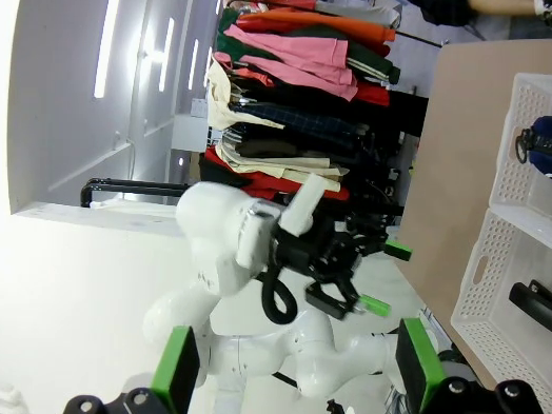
[INFO] depth reading for the stapler at 544,311: 0.42 m
[INFO] distance between the stapler at 544,311 and point 82,41: 3.00 m
[INFO] far object point 71,194 vs point 345,371: point 71,194
[INFO] distance point 385,64 to point 228,263: 1.43 m
[INFO] lens-to-point 228,263 distance: 0.56 m
